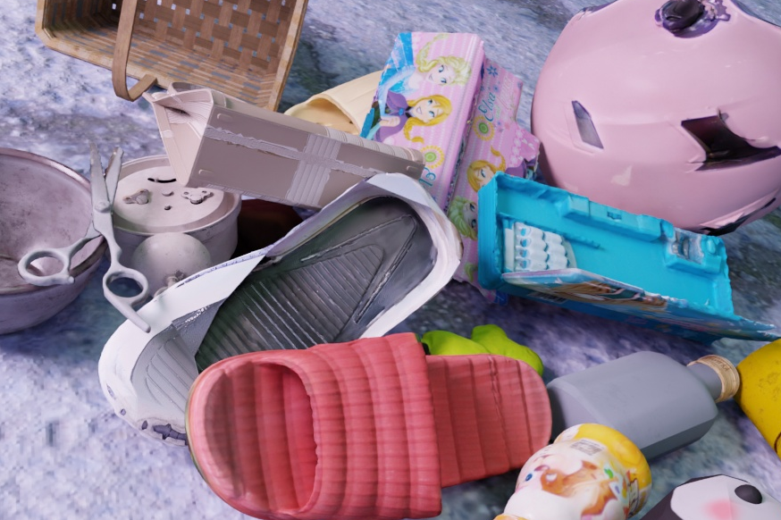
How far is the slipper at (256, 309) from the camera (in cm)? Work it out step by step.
Edge pixels: (109, 403), (447, 217)
Physical size across the line of sight: about 24.5 cm
Size in the image = sqrt((447 - 109)^2 + (403 - 217)^2) = 386 px
Focal length: about 820 px
Distance from the camera = focal length * physical size / size in the image = 820 * 24.5 / 386 = 52.0 cm
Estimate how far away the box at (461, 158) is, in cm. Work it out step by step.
Edge pixels: (401, 33), (475, 285)
Physical size across the line of sight: about 21.7 cm
Size in the image = sqrt((475 - 401)^2 + (285 - 33)^2) = 263 px
Distance from the camera = focal length * physical size / size in the image = 820 * 21.7 / 263 = 67.7 cm
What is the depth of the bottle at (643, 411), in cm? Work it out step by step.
Edge pixels: (548, 383), (735, 394)
Physical size across the line of sight: about 13.0 cm
Size in the image = sqrt((735 - 548)^2 + (394 - 383)^2) = 187 px
Distance from the camera = focal length * physical size / size in the image = 820 * 13.0 / 187 = 57.0 cm
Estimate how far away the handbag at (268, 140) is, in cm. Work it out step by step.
Edge pixels: (147, 99), (423, 168)
Physical size across the line of sight: about 21.4 cm
Size in the image = sqrt((423 - 147)^2 + (168 - 99)^2) = 284 px
Distance from the camera = focal length * physical size / size in the image = 820 * 21.4 / 284 = 61.8 cm
